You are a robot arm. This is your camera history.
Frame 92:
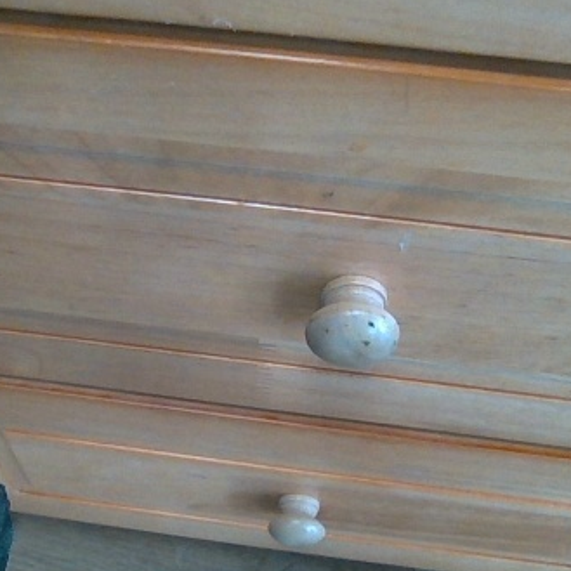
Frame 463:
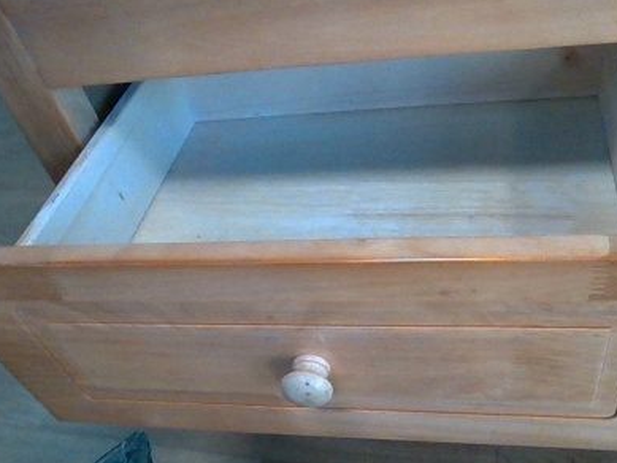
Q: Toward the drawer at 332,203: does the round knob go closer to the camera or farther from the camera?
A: Farther
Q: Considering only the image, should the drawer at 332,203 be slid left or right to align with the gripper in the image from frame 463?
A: Right
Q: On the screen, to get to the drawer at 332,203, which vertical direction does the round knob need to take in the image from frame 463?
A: Up
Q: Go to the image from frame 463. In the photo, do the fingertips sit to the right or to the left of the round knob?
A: Right
